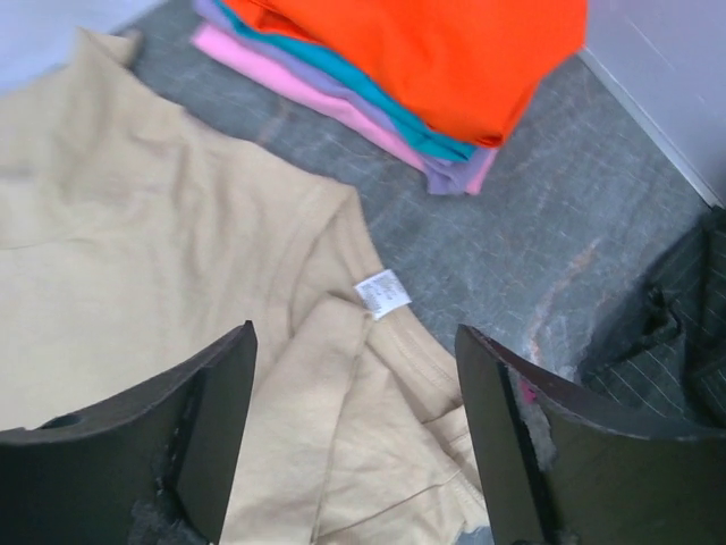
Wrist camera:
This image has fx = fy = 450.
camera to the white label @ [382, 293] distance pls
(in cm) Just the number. 31.8
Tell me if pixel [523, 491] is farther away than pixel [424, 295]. nope
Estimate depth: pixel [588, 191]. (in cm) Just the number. 33.9
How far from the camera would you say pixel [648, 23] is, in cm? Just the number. 33.0
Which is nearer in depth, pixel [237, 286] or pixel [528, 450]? pixel [528, 450]
